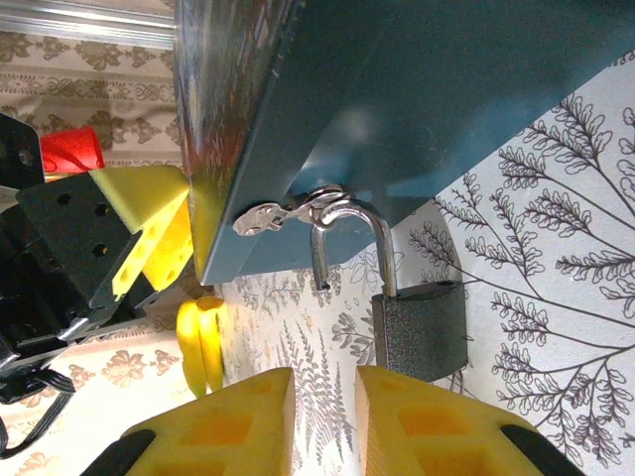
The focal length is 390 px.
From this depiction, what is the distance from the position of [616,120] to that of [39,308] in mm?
212

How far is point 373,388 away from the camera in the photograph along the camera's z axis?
0.08 m

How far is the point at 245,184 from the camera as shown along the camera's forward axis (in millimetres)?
95

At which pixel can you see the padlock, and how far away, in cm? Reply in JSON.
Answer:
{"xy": [417, 332], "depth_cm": 11.8}

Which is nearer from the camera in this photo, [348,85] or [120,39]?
[348,85]

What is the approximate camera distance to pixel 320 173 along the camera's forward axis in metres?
0.11

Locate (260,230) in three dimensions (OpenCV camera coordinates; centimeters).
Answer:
(-1.9, -0.2, 12.0)

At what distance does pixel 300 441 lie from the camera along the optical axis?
0.984ft

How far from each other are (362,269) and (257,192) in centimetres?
10.0

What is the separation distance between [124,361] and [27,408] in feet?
0.49

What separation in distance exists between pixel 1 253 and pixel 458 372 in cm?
19.5

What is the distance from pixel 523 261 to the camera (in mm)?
107

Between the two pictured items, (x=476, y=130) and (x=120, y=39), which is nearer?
(x=476, y=130)

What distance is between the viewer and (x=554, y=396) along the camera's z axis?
101 millimetres

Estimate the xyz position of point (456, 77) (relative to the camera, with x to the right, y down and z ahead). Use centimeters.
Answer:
(2.7, -3.2, 7.6)

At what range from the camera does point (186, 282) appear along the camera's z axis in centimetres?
72.5

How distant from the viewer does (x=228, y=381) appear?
1.961ft

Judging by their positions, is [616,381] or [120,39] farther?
[120,39]
